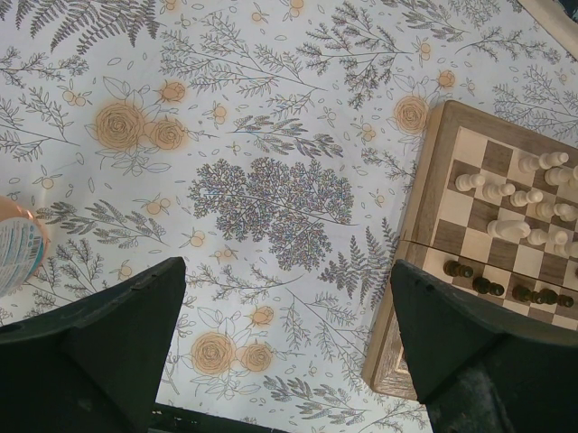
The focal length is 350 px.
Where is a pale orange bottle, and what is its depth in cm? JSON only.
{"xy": [23, 238], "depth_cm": 25.6}
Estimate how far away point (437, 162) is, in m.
0.335
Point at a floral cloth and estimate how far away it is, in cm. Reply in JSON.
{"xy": [239, 137], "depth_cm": 32.6}
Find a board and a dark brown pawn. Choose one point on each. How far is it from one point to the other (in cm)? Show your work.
Board: at (468, 142), depth ≈ 34.1 cm
Dark brown pawn: at (454, 268), depth ≈ 33.1 cm
Difference in the image plane ≈ 12.3 cm
Depth difference = 34.1 - 33.1 = 1.0 cm
Distance = sqrt(difference in the image plane^2 + depth difference^2) = sqrt(12.3^2 + 1.0^2) = 12.3 cm
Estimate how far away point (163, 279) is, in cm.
12.3
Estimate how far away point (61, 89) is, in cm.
30.0
